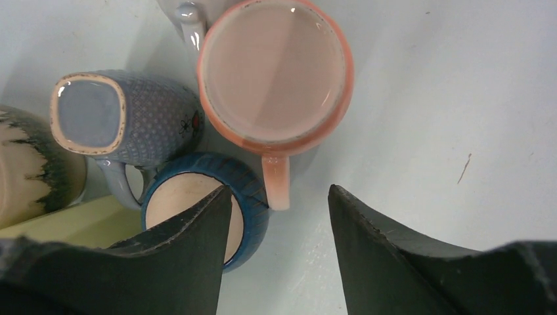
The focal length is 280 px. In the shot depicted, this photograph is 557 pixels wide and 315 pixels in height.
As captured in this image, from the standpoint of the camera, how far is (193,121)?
0.20 m

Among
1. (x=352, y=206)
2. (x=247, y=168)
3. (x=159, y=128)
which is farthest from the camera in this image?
(x=247, y=168)

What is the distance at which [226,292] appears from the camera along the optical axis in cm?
24.2

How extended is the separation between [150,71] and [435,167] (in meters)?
0.24

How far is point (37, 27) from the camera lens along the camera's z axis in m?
0.23

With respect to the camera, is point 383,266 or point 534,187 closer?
point 383,266

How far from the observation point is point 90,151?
14.8cm

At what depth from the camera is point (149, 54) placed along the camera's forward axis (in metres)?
0.23

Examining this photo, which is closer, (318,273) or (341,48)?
(341,48)

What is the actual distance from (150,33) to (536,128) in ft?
1.03

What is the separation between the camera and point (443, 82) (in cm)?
21.8

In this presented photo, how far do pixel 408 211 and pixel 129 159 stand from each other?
0.676 ft

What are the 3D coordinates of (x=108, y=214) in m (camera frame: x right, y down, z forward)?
(-0.125, 0.041, 0.203)

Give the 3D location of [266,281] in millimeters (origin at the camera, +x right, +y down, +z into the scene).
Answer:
(-12, 104, 239)

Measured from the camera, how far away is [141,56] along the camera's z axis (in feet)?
0.76

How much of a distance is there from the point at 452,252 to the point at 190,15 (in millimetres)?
166

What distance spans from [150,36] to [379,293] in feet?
0.80

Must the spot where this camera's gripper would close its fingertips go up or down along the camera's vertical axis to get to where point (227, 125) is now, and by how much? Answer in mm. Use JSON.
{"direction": "up", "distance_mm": 33}

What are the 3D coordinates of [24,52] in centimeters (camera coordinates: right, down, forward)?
(-21.6, -9.0, 23.6)

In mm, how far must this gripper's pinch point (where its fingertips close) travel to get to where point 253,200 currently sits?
34

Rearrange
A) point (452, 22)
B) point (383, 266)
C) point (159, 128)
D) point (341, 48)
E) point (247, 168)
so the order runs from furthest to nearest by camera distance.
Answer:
point (452, 22)
point (247, 168)
point (159, 128)
point (341, 48)
point (383, 266)

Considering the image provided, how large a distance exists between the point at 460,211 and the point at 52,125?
0.28 meters

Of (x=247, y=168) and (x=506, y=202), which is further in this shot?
(x=506, y=202)

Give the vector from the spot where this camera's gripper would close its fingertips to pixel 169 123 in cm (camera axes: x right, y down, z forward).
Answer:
(-7.0, -3.9, 2.9)

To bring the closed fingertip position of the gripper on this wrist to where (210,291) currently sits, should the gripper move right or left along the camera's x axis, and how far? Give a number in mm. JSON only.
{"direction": "left", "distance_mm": 26}

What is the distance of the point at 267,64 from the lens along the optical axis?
13.8cm

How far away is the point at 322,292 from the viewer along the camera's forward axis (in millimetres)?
236
